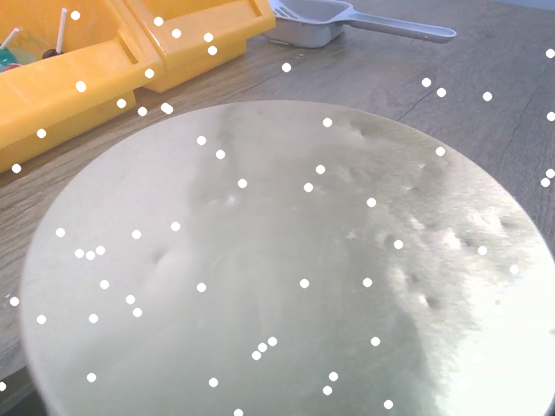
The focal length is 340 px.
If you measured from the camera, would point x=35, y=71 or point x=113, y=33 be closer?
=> Between point x=35, y=71 and point x=113, y=33, the one more in the foreground is point x=35, y=71.
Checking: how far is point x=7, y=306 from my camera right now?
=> The camera is separated from point x=7, y=306 by 11.6 cm.
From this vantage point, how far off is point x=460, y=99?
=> Point x=460, y=99 appears at a camera distance of 23.8 cm.
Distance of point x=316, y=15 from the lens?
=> Relative to the camera, point x=316, y=15 sits at a depth of 35.5 cm.
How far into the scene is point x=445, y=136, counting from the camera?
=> Point x=445, y=136 has a depth from the camera of 20.1 cm.
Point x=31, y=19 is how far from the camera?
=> Point x=31, y=19 has a depth from the camera of 22.4 cm.
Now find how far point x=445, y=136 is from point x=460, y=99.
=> Measured in 3D, the distance from point x=460, y=99 to point x=445, y=136 is 5.8 cm.
